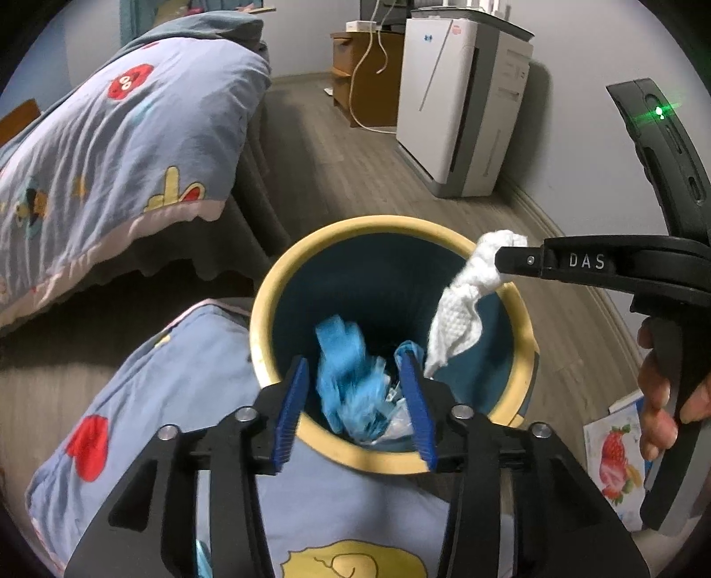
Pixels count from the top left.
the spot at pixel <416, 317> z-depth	40 centimeters
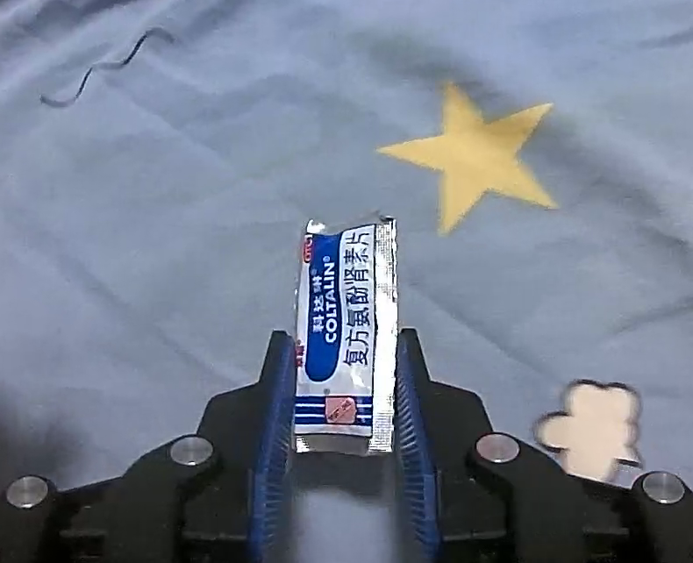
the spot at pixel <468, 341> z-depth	15 centimeters
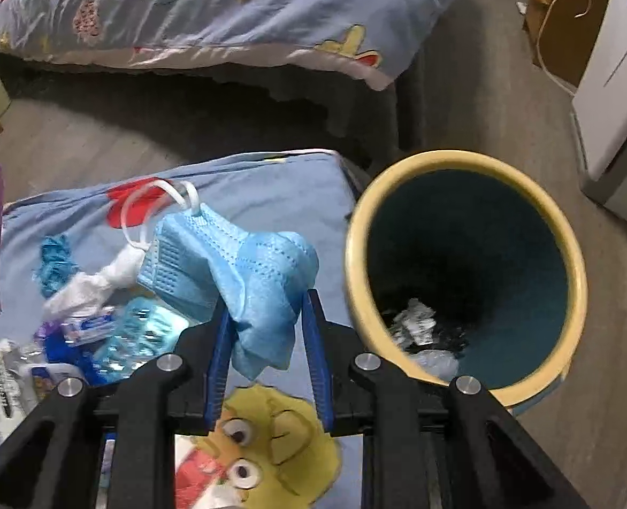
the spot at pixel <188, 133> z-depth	71 centimeters
